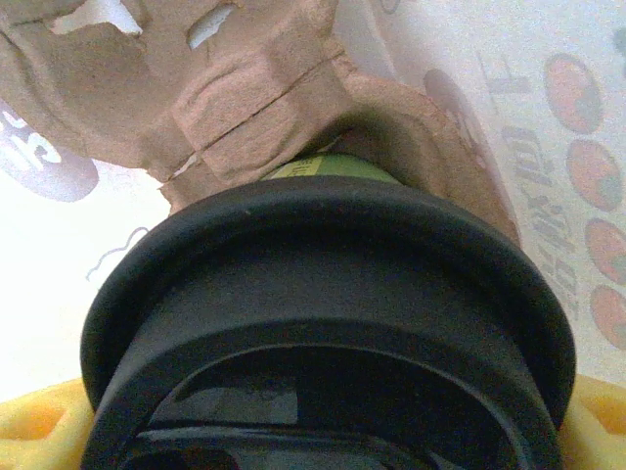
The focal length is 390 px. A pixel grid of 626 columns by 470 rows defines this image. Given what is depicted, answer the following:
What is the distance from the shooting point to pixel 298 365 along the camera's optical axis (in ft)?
0.210

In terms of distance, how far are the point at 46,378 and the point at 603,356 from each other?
0.973 feet

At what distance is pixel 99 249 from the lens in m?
0.180

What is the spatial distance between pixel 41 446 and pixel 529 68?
0.557ft

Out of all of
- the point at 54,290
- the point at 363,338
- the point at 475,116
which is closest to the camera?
the point at 363,338

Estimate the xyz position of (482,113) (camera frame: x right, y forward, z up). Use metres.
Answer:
(0.065, 0.146, 0.048)

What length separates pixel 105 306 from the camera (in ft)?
0.216

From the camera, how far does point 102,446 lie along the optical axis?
0.061m

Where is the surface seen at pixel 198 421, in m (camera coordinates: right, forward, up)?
(-0.019, 0.064, -0.030)

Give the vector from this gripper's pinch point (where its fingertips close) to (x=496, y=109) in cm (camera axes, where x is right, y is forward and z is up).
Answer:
(6.7, 5.2, 8.3)

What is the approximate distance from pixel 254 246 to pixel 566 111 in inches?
5.30

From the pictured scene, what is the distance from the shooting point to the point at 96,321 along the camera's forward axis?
0.067 meters

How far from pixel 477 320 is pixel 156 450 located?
5.5 cm

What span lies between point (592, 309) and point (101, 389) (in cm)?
20.1

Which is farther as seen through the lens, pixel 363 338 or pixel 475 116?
pixel 475 116

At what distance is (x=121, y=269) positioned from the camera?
0.064 m

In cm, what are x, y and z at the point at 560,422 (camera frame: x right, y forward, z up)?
(4.7, 7.2, -3.4)

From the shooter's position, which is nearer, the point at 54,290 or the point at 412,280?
the point at 412,280

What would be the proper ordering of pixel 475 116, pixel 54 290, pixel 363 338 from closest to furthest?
pixel 363 338 < pixel 475 116 < pixel 54 290

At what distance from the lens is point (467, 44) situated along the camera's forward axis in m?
0.136

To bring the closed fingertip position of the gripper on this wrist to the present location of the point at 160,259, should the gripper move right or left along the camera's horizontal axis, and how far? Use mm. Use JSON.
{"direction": "left", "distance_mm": 27}

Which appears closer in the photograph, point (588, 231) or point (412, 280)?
point (412, 280)

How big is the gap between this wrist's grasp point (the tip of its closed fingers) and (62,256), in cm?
15.4

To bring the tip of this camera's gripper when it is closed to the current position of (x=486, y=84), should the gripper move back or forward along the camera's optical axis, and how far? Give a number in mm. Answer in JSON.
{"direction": "forward", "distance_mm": 48}

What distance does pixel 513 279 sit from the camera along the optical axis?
0.063 meters

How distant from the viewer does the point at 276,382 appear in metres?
0.064

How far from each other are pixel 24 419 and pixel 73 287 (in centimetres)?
13.7
